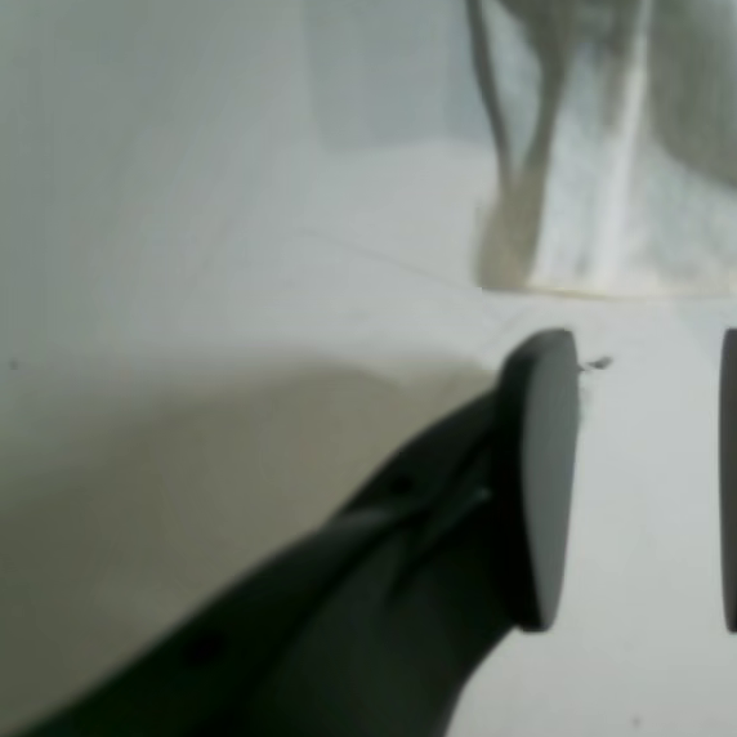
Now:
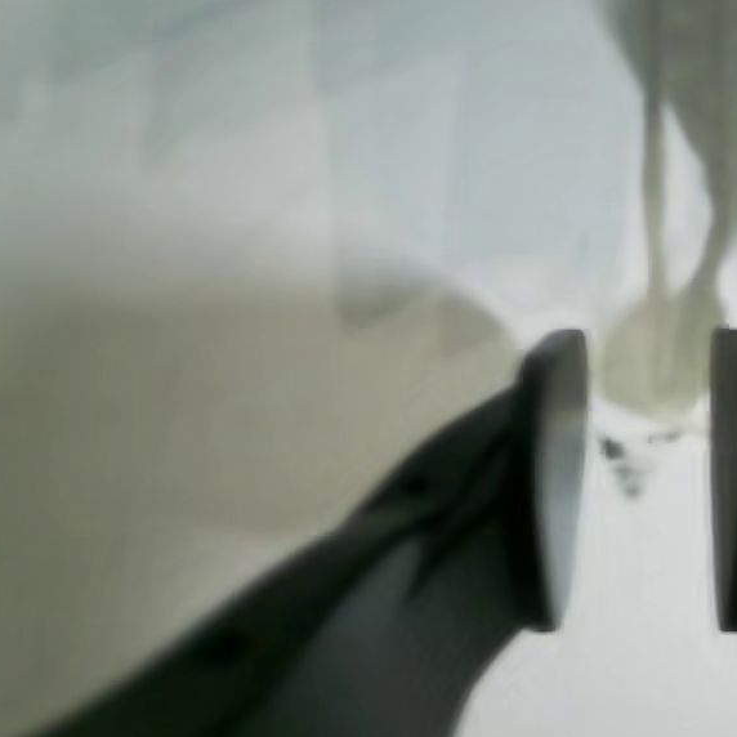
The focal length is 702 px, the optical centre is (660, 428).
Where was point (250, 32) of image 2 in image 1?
[139, 112]
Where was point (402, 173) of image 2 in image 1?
[282, 188]
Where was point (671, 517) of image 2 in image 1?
[596, 432]
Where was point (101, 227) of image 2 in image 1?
[70, 302]
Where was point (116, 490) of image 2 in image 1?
[125, 501]
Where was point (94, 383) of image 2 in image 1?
[92, 422]
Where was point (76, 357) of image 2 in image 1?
[76, 406]
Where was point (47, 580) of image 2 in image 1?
[94, 578]
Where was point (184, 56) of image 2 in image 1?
[96, 148]
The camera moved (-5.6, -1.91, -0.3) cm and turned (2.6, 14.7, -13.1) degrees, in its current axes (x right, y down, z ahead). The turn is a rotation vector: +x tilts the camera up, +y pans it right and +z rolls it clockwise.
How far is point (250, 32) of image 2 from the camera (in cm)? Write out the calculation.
Match in image 1: (139, 112)
Lens distortion: small
With the camera's turn undone = (139, 112) rotated by (-2.6, -14.7, 13.1) degrees = (-77, -82)
Shift in x = -77 − 250 = -327 px
Pixels from centre = -77 − 660 = -737 px
Depth = (focal length × move right − pixels from centre × move ahead) ÷ shift = (702 × (-5.6) − (-737) × (-0.3)) ÷ (-327) = (-3931.2 − 221.1) ÷ (-327) = -4152.3 ÷ (-327) = 12.7 cm
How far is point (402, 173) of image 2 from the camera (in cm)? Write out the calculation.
Match in image 1: (282, 188)
Lens distortion: small
With the camera's turn undone = (282, 188) rotated by (-2.6, -14.7, 13.1) degrees = (97, 68)
Shift in x = 97 − 402 = -305 px
Pixels from centre = 97 − 660 = -563 px
Depth = (focal length × move right − pixels from centre × move ahead) ÷ shift = (702 × (-5.6) − (-563) × (-0.3)) ÷ (-305) = (-3931.2 − 168.9) ÷ (-305) = -4100.1 ÷ (-305) = 13.4 cm
